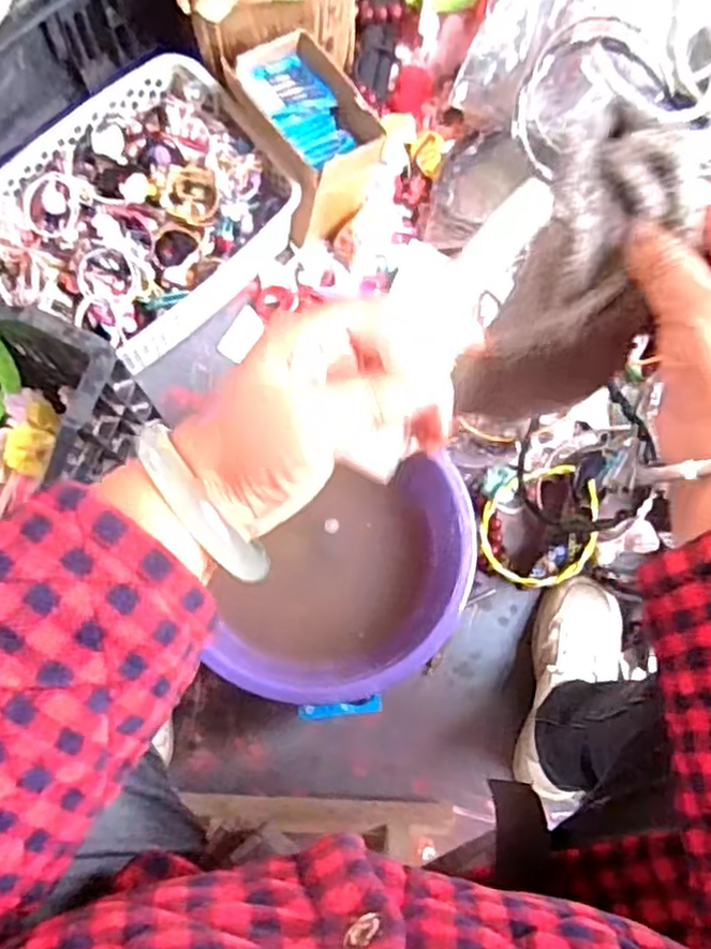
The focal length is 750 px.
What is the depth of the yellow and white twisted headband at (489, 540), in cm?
79.0
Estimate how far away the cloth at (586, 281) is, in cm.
35.2
